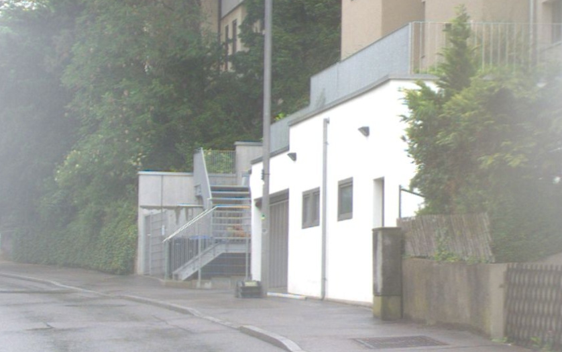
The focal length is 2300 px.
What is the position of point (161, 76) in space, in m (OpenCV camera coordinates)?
(-3.37, -2.78, 65.41)

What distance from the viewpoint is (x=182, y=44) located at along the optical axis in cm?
6530

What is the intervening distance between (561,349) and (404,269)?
771cm

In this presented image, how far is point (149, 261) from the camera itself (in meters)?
63.6

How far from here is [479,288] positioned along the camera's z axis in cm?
2909

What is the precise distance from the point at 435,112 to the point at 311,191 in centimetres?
1524

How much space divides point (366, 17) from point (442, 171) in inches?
752

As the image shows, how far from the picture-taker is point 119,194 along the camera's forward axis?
223 ft

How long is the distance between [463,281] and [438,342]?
2938mm

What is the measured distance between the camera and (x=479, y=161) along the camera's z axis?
29.9 m

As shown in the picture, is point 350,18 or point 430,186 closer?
point 430,186

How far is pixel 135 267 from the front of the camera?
6454cm

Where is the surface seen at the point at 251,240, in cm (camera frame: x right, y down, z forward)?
(-78, 167, 6024)

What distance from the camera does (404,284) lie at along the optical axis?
33.1 metres

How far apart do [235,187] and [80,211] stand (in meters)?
9.91

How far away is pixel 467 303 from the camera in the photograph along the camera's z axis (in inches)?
1180

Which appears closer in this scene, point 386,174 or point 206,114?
point 386,174

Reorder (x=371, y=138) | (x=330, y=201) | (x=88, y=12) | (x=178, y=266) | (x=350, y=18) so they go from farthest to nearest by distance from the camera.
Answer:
(x=88, y=12), (x=350, y=18), (x=178, y=266), (x=330, y=201), (x=371, y=138)

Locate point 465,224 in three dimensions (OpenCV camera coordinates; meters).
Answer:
(2.44, 0.63, 30.24)

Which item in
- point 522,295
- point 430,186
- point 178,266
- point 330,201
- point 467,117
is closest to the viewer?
point 522,295

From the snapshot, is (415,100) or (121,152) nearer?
(415,100)

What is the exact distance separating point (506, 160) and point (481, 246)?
259cm

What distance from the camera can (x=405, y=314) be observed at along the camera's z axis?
33.0 metres
